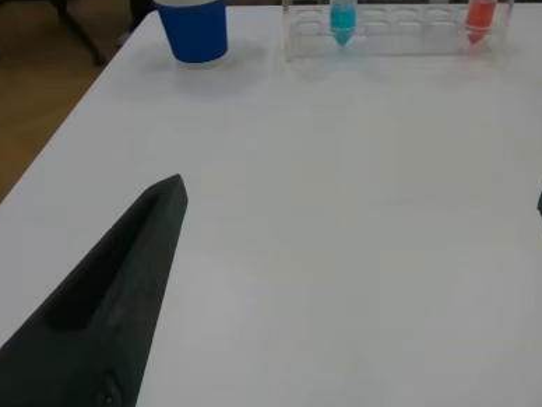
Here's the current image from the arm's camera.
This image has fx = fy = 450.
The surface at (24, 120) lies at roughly 189 centimeters from the camera.
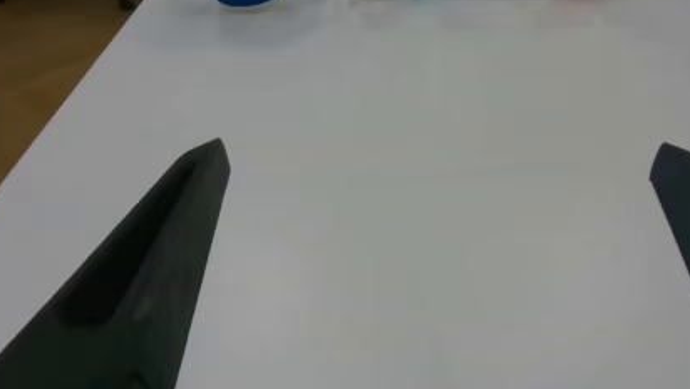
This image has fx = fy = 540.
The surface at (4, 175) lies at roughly 150 centimeters from the camera.
